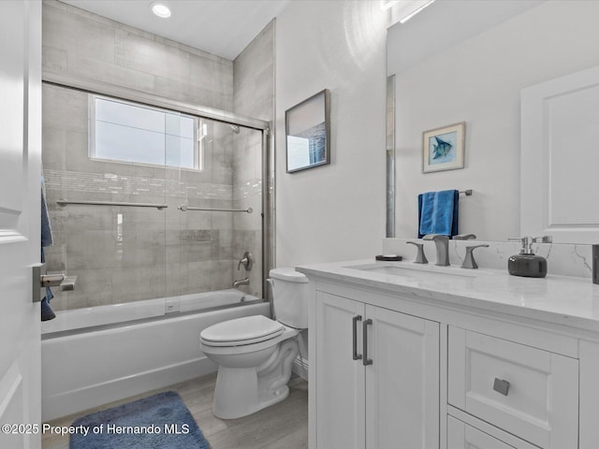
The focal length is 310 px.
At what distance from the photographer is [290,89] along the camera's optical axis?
234 centimetres

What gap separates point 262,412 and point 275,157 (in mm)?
1799

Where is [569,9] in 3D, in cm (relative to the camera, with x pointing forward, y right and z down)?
(100, 88, -70)

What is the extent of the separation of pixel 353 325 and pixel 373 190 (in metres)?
0.86

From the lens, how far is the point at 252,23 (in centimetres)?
259

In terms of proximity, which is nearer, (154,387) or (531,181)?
(531,181)

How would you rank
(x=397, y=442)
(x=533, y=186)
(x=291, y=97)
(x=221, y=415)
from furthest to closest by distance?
(x=291, y=97)
(x=221, y=415)
(x=533, y=186)
(x=397, y=442)

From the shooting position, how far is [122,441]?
57.7 inches

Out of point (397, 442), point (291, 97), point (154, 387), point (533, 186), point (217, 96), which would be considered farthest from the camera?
point (217, 96)

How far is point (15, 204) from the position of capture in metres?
0.51

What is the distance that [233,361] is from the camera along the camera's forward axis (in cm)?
164

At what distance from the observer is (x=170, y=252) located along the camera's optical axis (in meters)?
2.48

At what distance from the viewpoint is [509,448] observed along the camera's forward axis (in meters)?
0.66

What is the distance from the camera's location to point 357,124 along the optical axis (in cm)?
175

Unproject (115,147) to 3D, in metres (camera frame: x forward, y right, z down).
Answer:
(2.40, -1.43, -0.60)

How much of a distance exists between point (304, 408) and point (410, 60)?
1.93m

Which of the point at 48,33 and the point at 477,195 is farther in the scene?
the point at 48,33

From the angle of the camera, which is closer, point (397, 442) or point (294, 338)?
point (397, 442)

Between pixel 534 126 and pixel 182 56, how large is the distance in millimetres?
2861

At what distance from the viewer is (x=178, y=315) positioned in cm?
215

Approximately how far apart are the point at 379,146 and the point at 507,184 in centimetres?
65

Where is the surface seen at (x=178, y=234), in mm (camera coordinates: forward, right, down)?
(2488, -979, 79)

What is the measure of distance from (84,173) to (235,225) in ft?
3.85
